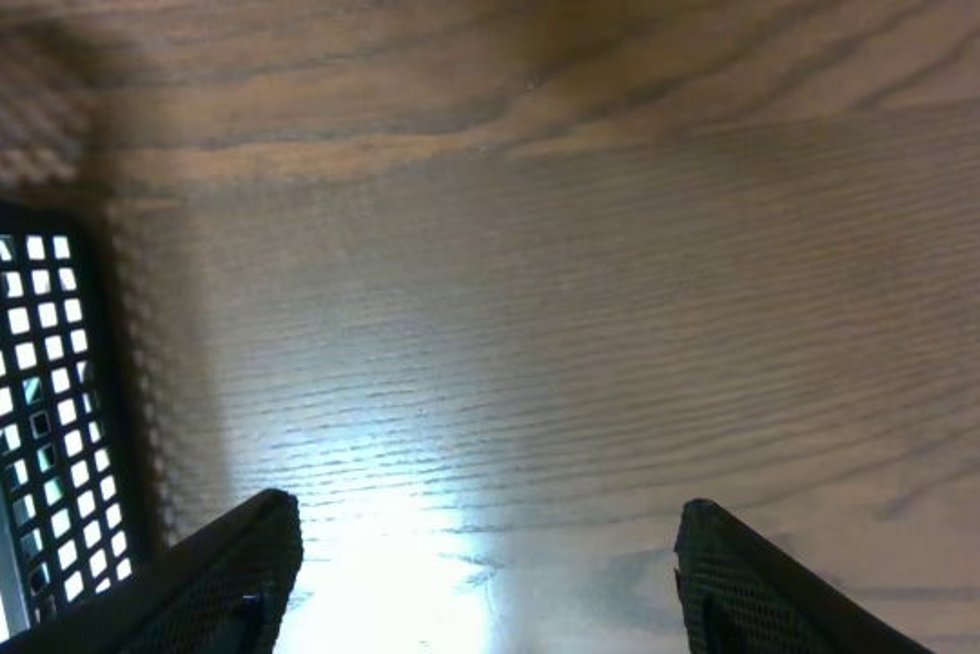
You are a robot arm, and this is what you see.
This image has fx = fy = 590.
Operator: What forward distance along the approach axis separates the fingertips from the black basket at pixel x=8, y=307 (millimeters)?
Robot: 105
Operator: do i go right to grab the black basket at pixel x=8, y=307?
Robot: No
